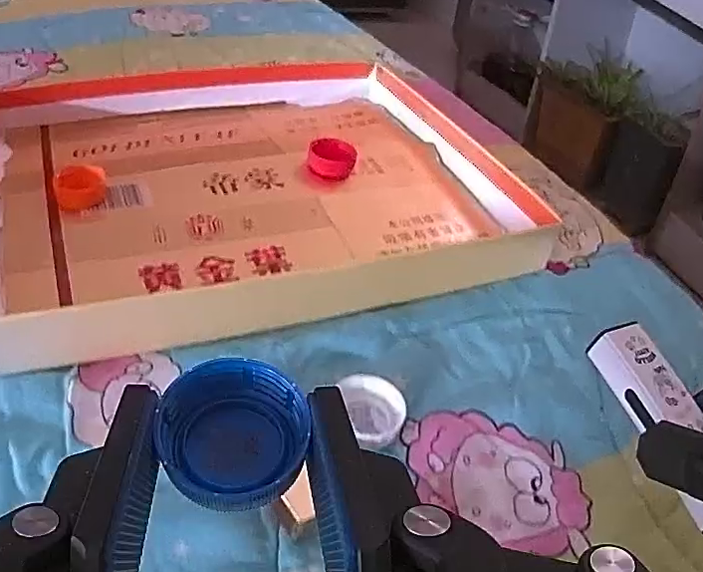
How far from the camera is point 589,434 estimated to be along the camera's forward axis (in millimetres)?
263

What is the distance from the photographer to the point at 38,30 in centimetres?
53.7

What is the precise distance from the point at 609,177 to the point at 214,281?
141.2 centimetres

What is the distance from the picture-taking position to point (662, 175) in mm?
1310

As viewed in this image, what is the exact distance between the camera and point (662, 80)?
147.6cm

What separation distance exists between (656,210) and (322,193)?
4.183ft

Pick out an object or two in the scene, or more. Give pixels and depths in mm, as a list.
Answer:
- blue cap (231, 441): 122 mm

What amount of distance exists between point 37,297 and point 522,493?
0.232 meters

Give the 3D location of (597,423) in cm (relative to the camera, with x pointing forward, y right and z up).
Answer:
(26.9, 11.8, -6.4)

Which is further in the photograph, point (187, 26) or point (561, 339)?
point (187, 26)

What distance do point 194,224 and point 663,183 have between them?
132.5cm

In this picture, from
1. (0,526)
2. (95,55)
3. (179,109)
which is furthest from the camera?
(95,55)

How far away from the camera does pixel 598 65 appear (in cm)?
152.2

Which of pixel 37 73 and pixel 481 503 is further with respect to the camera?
pixel 37 73

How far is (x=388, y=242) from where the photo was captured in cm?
34.2

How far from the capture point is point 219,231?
320mm

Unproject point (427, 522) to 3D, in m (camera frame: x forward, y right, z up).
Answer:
(0.084, 0.012, -0.034)

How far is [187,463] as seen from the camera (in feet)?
0.387
